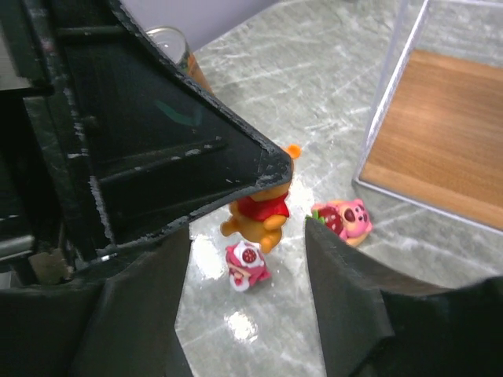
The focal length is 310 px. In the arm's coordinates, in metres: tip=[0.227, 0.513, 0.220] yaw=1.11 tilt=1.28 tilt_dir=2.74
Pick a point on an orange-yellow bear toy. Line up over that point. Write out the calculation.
Orange-yellow bear toy: pixel (259, 215)
Where the gripper would land: (246, 225)
Gap right in the picture ≈ 0.008 m
Gap up in the picture ≈ 0.003 m
Picture right, in the arm's axes = (cos(yaw), sin(yaw)) = (cos(1.11), sin(1.11)) = (0.445, 0.896)
Picture up, in the arm's axes = (-sin(yaw), cos(yaw)) = (-0.896, 0.445)
Move = gap right × picture right + gap up × picture up = 0.008 × (0.445, 0.896) + 0.003 × (-0.896, 0.445) = (0.001, 0.009) m
New position = tip + move = (0.227, 0.513) + (0.001, 0.009) = (0.228, 0.522) m
Distance to move = √(0.001² + 0.009²) = 0.009 m
Lined up already (within 0.02 m)? 0.009 < 0.02, so yes
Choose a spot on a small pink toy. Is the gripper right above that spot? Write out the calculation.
Small pink toy: pixel (245, 261)
Where the gripper would land: (246, 225)
Gap right in the picture ≈ -0.036 m
Gap up in the picture ≈ 0.007 m (measured in the arm's xy plane; from this camera angle, the point appears below the landing spot)
Picture right, in the arm's axes = (cos(yaw), sin(yaw)) = (cos(1.11), sin(1.11)) = (0.445, 0.896)
Picture up, in the arm's axes = (-sin(yaw), cos(yaw)) = (-0.896, 0.445)
Move = gap right × picture right + gap up × picture up = -0.036 × (0.445, 0.896) + 0.007 × (-0.896, 0.445) = (-0.022, -0.029) m
New position = tip + move = (0.227, 0.513) + (-0.022, -0.029) = (0.205, 0.484) m
Distance to move = √((-0.022)² + (-0.029)²) = 0.036 m
Lined up (within 0.02 m)? 0.036 ≥ 0.02, so no
